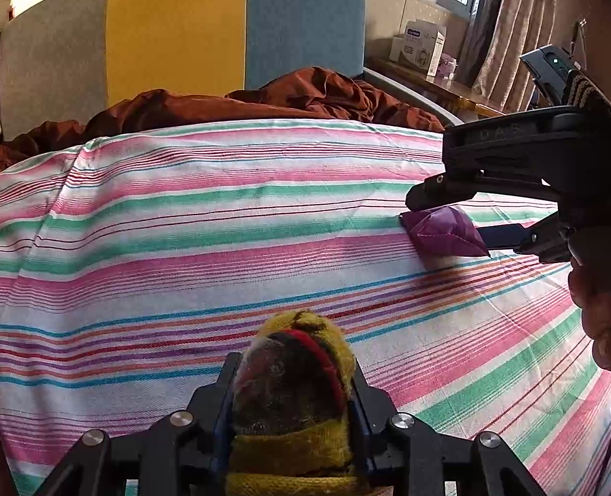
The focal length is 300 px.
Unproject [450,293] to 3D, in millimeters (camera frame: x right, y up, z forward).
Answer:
(95, -27, 179)

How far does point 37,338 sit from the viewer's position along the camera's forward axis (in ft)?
0.343

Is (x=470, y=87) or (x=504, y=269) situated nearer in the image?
(x=504, y=269)

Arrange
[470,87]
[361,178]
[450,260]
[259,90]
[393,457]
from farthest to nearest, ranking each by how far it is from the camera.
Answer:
[470,87]
[259,90]
[361,178]
[450,260]
[393,457]

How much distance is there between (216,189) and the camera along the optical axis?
21.5 cm

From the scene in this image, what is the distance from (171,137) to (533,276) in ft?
1.217

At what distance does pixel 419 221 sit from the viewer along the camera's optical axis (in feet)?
0.667

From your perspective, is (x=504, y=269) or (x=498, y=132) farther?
(x=504, y=269)

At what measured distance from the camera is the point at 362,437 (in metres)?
0.067

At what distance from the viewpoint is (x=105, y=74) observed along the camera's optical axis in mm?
562

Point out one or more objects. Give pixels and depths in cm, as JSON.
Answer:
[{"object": "striped cloth", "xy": [241, 237], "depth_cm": 18.1}, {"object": "yellow knitted hat", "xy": [285, 461], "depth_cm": 6.9}, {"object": "rust-brown blanket", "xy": [290, 95], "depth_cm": 45.7}]

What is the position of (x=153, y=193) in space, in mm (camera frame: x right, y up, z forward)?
(-112, 43, 200)

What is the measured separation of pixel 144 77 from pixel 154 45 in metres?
0.096

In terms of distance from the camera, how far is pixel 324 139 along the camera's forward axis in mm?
310

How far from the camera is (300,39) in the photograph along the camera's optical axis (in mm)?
710

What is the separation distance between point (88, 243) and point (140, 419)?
5.05 inches

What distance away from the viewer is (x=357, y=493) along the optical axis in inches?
2.47

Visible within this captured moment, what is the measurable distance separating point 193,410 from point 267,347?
29 millimetres
